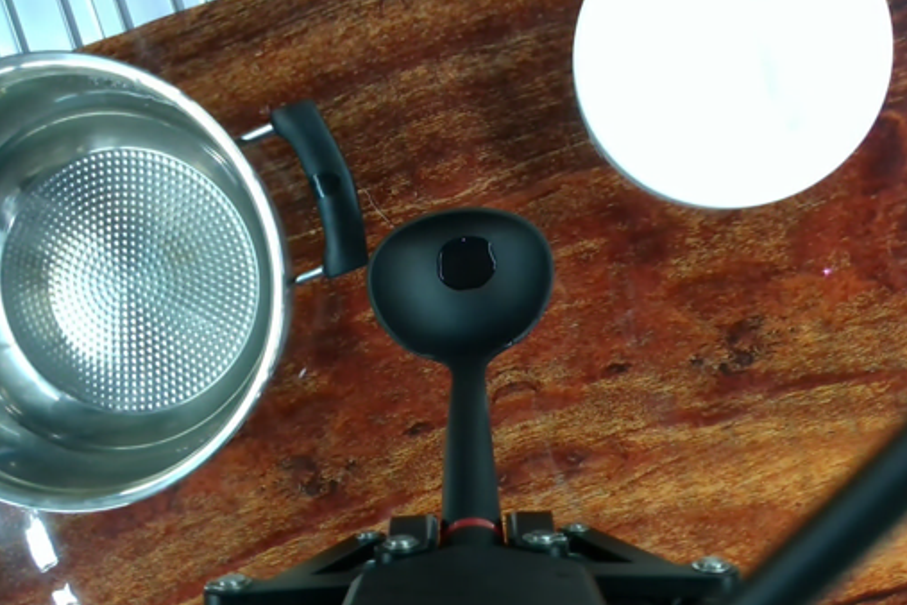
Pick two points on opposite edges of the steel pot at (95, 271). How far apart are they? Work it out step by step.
True span ≈ 27.7 cm
Opposite edges: (97, 58), (97, 509)
Apparent span = 509 − 58 = 451 px
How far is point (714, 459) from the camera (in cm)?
58.1
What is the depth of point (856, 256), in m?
0.56
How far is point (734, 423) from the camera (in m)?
0.58
